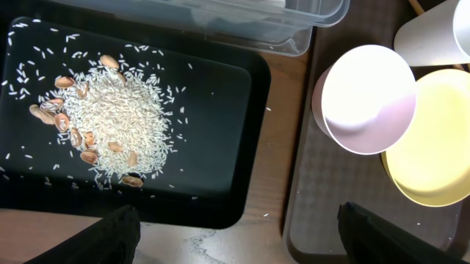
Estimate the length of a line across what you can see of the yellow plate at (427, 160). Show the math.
Physical size ≈ 17.7 cm
Edges: (425, 75), (425, 205)
Size in pixels = 205 - 75 = 130 px
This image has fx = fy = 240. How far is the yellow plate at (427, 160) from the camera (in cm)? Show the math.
Distance = focal length * physical size / size in pixels = 240 * 17.7 / 130 = 32.7 cm
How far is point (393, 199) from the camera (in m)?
0.333
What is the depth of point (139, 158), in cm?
26.3
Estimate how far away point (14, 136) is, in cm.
24.0
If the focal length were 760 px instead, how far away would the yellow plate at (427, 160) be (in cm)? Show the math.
Distance = focal length * physical size / size in pixels = 760 * 17.7 / 130 = 103.5 cm
